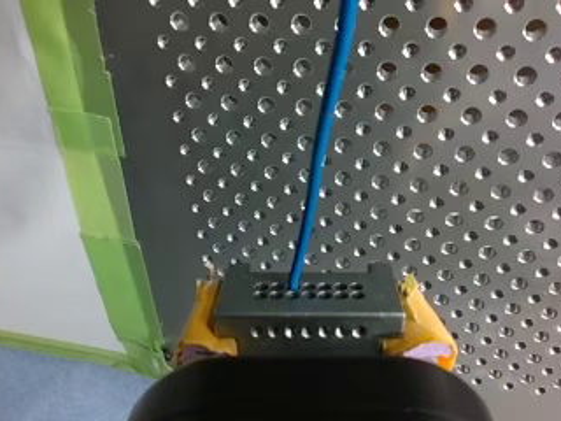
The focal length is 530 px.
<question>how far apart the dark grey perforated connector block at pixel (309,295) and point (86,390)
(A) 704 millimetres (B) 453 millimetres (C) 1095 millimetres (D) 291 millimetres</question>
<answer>B</answer>
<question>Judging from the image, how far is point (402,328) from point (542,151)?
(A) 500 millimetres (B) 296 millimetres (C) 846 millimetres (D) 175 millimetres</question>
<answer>D</answer>
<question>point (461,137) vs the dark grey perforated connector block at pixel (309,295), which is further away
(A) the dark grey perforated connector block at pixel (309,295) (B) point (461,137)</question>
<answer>B</answer>
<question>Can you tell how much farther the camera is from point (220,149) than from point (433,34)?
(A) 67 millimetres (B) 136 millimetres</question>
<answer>A</answer>
